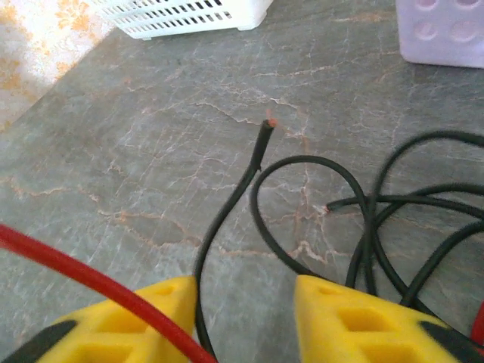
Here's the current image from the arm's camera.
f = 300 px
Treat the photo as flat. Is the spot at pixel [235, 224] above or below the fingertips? Above
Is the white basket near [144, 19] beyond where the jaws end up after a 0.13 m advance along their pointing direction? Yes
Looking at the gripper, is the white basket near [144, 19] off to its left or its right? Left
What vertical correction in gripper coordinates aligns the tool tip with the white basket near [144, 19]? Up: 0.088 m
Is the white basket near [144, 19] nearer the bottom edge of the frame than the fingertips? No
